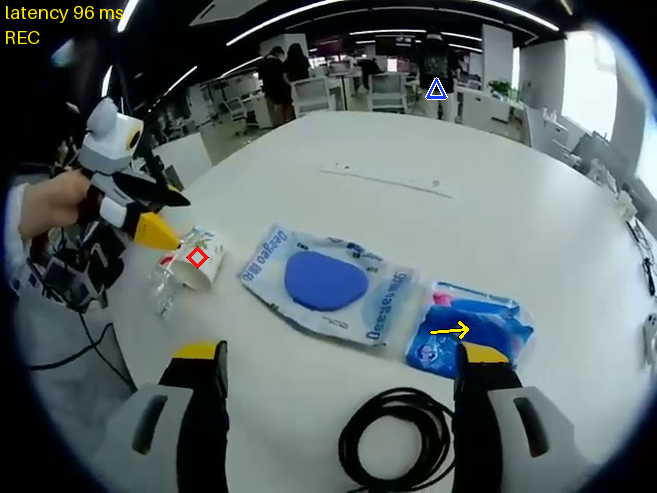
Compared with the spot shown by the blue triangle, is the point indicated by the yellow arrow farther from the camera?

no

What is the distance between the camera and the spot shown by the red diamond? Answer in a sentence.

The distance between the lens and the spot shown by the red diamond is 253 mm.

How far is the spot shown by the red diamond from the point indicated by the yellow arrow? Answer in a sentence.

The estimated distance from the point indicated by the yellow arrow to the spot shown by the red diamond is 341 mm.

